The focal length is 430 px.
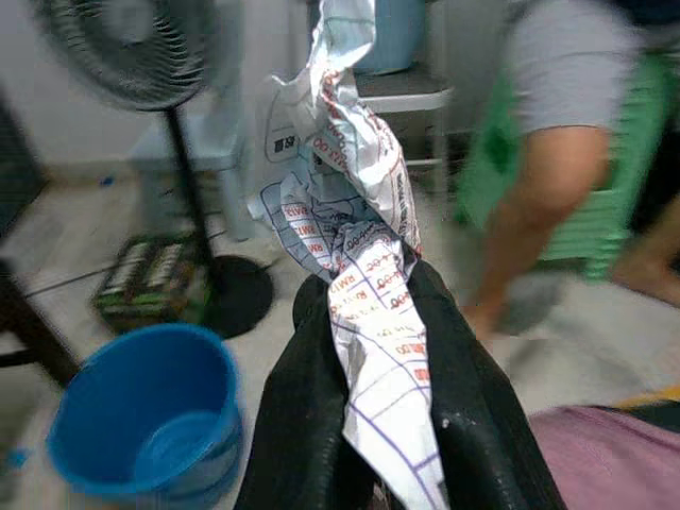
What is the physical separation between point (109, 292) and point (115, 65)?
1.660ft

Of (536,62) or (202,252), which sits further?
(202,252)

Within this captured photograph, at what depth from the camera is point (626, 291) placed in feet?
3.481

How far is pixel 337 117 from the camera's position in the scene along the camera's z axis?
2.62 inches

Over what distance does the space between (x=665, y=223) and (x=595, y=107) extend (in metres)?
0.441

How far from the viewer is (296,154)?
9.1cm

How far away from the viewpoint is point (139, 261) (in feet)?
3.289

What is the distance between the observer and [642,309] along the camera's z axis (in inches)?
40.12

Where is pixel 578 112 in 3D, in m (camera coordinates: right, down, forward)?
(0.370, -0.220, 0.658)

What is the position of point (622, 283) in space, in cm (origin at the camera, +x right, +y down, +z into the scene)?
(70.6, 7.1, 106.4)

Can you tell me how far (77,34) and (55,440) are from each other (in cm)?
58.5

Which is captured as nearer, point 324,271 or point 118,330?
point 324,271

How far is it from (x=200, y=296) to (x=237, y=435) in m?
0.428

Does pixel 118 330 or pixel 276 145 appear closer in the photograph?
pixel 276 145

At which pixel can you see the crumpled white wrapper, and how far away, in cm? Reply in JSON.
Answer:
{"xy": [357, 266], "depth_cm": 7.1}

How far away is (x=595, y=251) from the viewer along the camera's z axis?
40.70 inches

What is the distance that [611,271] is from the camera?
107.5 centimetres

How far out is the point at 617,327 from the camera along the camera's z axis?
3.239ft
